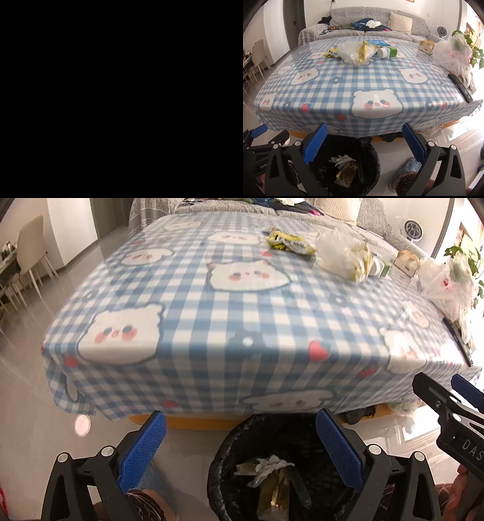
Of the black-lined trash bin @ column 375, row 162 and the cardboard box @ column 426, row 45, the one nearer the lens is the black-lined trash bin.
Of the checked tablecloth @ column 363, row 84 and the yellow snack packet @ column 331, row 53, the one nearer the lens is the checked tablecloth.
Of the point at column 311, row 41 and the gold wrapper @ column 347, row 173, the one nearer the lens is the gold wrapper @ column 347, row 173.
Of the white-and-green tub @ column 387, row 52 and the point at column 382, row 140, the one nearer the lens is the white-and-green tub @ column 387, row 52.
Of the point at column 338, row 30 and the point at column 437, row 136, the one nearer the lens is the point at column 437, row 136.
